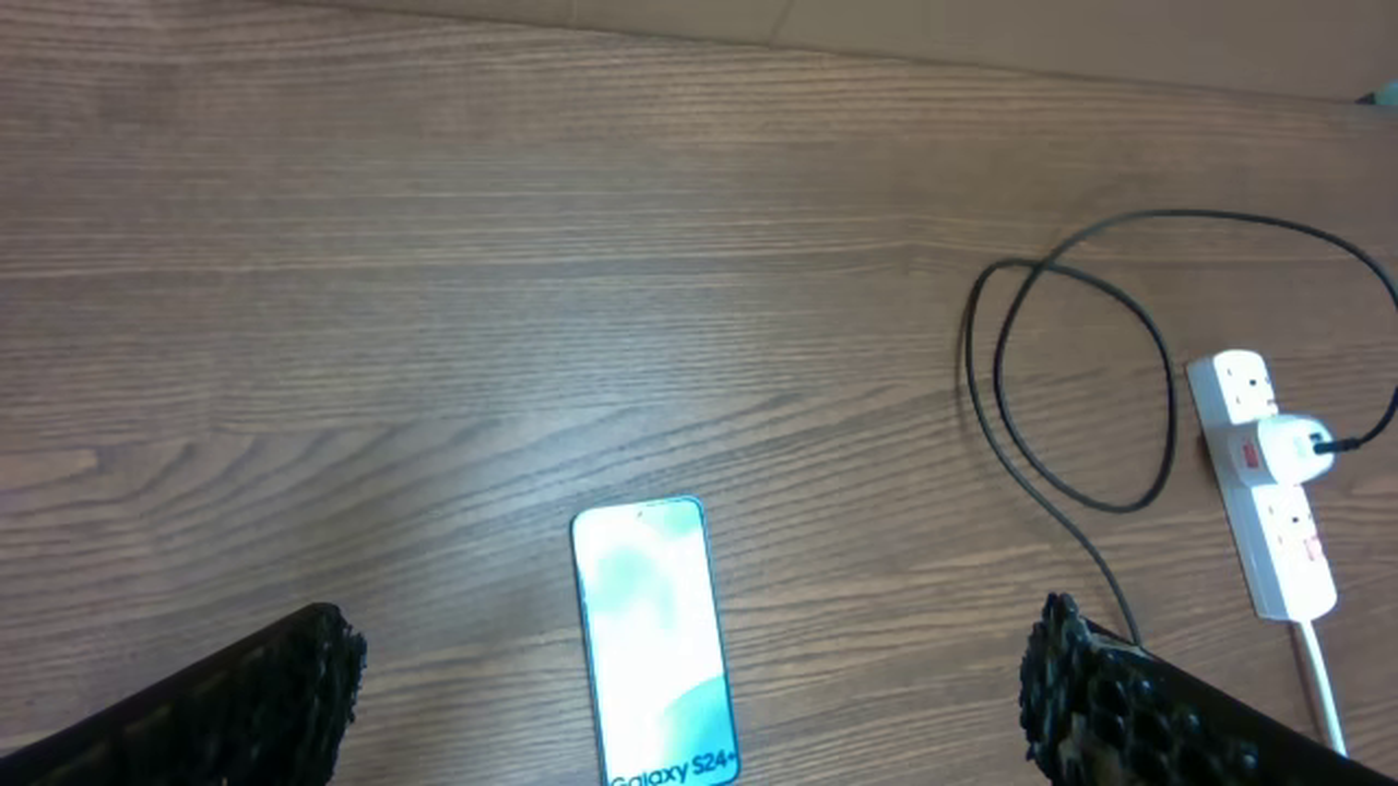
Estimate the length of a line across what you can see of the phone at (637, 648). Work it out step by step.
True size ≈ 7.3 cm
Edges: (589, 655), (719, 638)
Size in pixels = √((719 - 589)² + (655 - 638)²) = 131 px
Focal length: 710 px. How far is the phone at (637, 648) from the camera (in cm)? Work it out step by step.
Distance from the camera = focal length · true size / size in pixels = 710 · 7.3 / 131 = 39.6 cm
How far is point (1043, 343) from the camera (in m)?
0.534
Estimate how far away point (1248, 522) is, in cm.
54.2
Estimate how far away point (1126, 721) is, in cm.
7.7
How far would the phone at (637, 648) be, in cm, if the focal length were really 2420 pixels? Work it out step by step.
Distance from the camera = focal length · true size / size in pixels = 2420 · 7.3 / 131 = 134.9 cm
